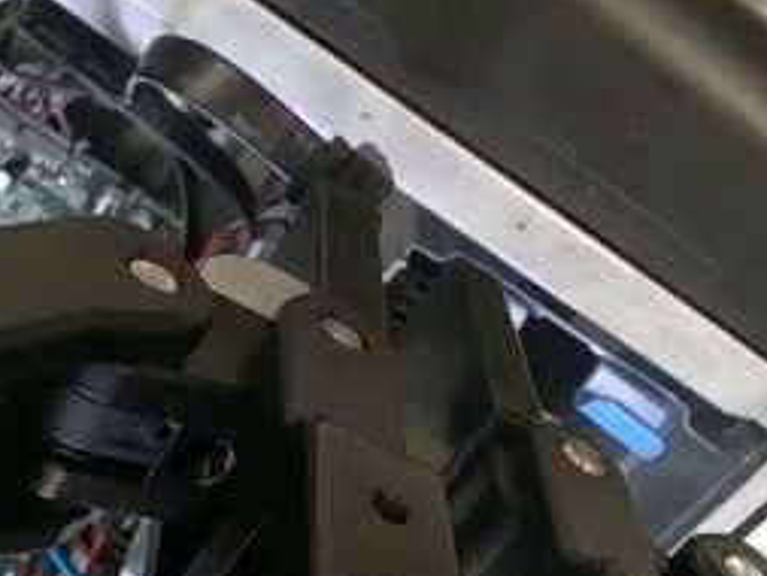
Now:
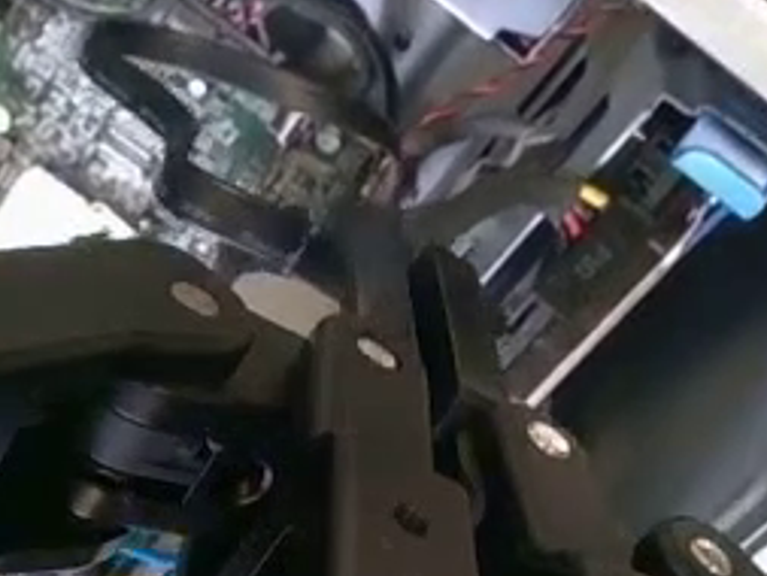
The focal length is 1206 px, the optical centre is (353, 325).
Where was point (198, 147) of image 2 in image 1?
hidden
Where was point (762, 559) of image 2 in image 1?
out of view
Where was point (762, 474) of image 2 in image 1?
out of view
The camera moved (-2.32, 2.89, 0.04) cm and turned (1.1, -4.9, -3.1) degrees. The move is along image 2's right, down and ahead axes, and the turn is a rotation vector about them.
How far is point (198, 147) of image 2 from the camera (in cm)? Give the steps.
In image 1: hidden, so can't triangulate
Depth by eye ≈ 36.1 cm
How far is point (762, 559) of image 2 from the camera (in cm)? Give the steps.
In image 1: out of view, so can't triangulate
Depth by eye ≈ 21.7 cm
